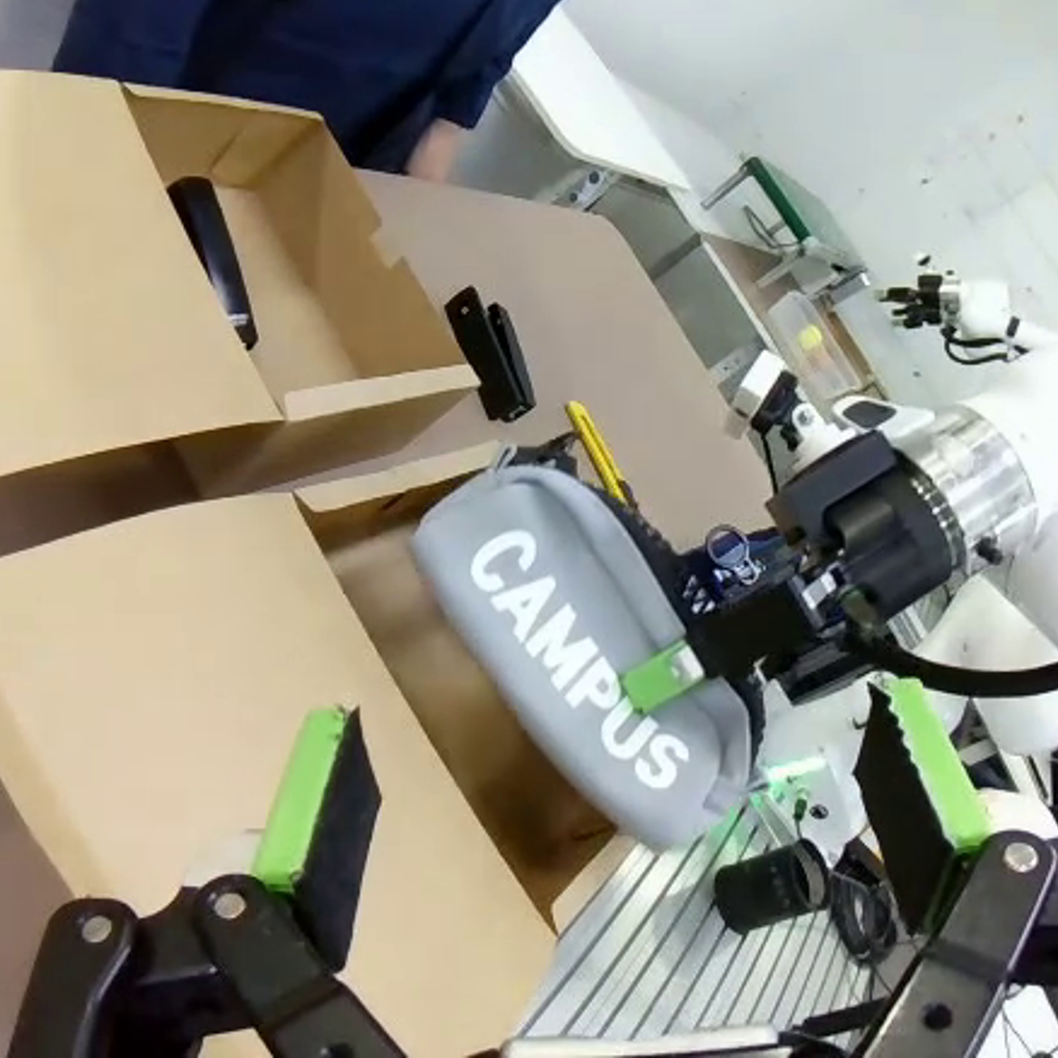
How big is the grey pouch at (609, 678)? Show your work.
Real size ≈ 20.8 cm
Opposite edges: (473, 482), (712, 825)
Size in pixels = √((712 - 473)² + (825 - 482)²) = 418 px
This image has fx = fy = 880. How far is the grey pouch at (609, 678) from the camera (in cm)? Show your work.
Depth = focal length · real size / size in pixels = 880 · 20.8 / 418 = 43.8 cm
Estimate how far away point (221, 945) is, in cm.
8.0
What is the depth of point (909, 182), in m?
3.228
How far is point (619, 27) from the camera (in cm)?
252.0
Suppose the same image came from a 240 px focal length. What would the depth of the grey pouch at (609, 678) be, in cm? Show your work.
Depth = focal length · real size / size in pixels = 240 · 20.8 / 418 = 11.9 cm
